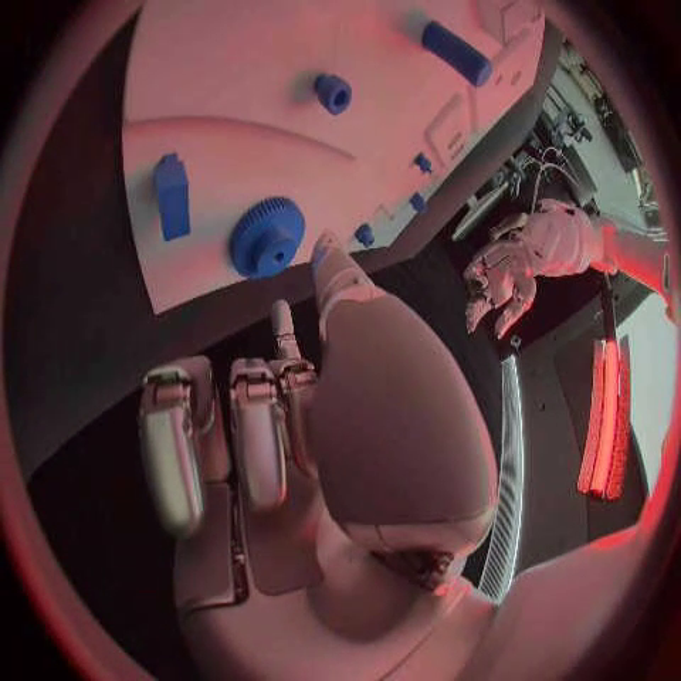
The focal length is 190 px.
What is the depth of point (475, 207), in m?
1.10
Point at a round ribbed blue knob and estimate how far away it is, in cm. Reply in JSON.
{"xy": [270, 233], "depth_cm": 11.9}
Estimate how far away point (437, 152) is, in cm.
17.1
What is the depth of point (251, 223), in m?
0.11
